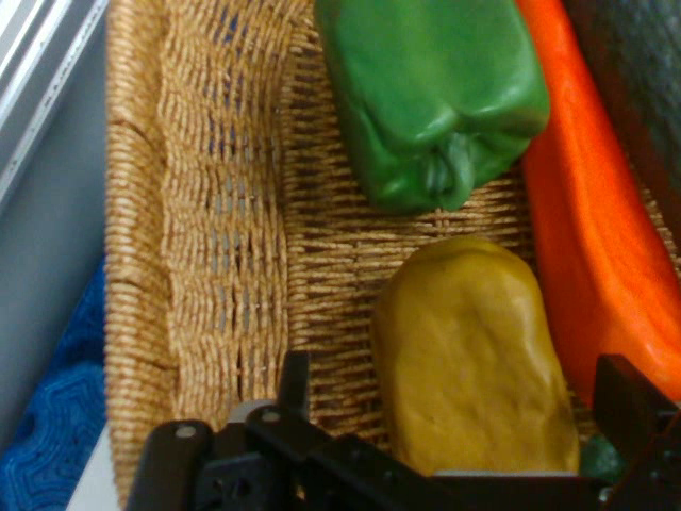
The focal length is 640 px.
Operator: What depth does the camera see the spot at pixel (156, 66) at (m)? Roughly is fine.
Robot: 0.20 meters
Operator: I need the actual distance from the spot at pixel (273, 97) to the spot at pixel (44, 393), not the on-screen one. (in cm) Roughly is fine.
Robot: 34 centimeters
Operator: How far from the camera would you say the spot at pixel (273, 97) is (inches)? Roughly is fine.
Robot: 10 inches
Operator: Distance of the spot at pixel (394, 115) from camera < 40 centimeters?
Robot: yes
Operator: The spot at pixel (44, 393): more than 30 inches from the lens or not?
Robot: no
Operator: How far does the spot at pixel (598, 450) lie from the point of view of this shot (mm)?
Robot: 211 millimeters
